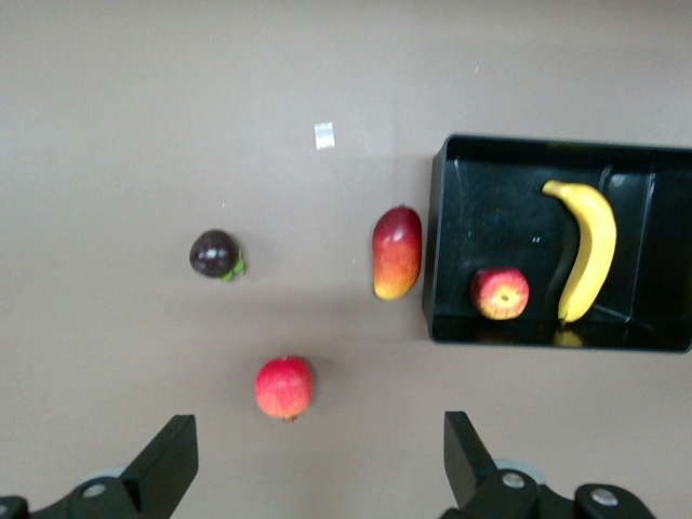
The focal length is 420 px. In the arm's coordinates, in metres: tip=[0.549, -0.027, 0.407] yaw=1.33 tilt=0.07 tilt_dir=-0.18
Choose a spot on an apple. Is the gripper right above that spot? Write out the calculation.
Apple: at (498, 289)
Spot straight below the gripper: (340, 263)
Offset right in the image ~ 0.197 m
Offset up in the image ~ -0.028 m
Image right, in the arm's axes = (cos(yaw), sin(yaw)) = (cos(1.33), sin(1.33)) = (0.238, 0.971)
Image up, in the arm's axes = (-sin(yaw), cos(yaw)) = (-0.971, 0.238)
Move = offset right * image right + offset up * image up = 0.197 * (0.238, 0.971) + (-0.028) * (-0.971, 0.238) = (0.074, 0.185) m
Target = tip + move = (0.549, -0.027) + (0.074, 0.185) = (0.623, 0.158) m
Length of the move = sqrt(0.074**2 + 0.185**2) = 0.199 m
Lined up (within 0.02 m)? 0.199 >= 0.02, so no
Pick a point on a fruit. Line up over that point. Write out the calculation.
Fruit: at (397, 235)
Spot straight below the gripper: (340, 263)
Offset right in the image ~ 0.071 m
Offset up in the image ~ 0.042 m
Image right, in the arm's axes = (cos(yaw), sin(yaw)) = (cos(1.33), sin(1.33)) = (0.238, 0.971)
Image up, in the arm's axes = (-sin(yaw), cos(yaw)) = (-0.971, 0.238)
Move = offset right * image right + offset up * image up = 0.071 * (0.238, 0.971) + 0.042 * (-0.971, 0.238) = (-0.024, 0.079) m
Target = tip + move = (0.549, -0.027) + (-0.024, 0.079) = (0.525, 0.052) m
Length of the move = sqrt((-0.024)**2 + 0.079**2) = 0.083 m
Lined up already (within 0.02 m)? 0.083 >= 0.02, so no
